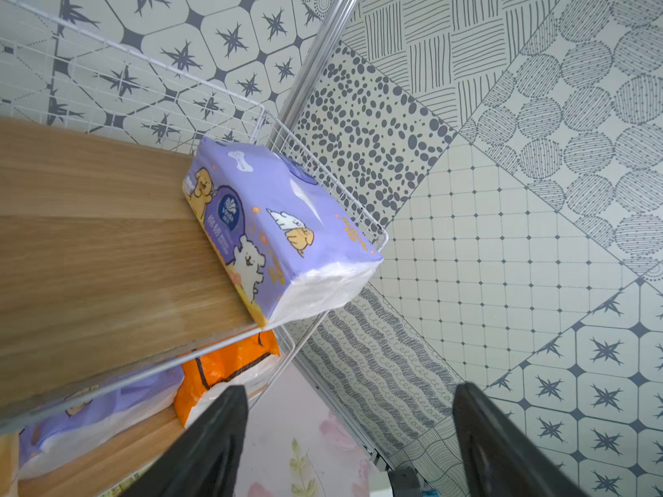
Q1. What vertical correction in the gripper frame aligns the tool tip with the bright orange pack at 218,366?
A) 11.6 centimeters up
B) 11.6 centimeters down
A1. B)

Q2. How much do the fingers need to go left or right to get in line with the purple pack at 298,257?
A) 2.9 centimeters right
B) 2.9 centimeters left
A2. B)

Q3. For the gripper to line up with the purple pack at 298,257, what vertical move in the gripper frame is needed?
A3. 0.9 centimeters up.

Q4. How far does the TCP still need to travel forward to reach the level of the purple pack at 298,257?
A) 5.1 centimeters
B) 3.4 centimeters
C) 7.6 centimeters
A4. C)

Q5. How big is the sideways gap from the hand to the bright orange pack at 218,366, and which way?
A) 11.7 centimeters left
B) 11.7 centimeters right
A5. A)

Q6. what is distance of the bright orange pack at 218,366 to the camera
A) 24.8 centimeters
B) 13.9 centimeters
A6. A)

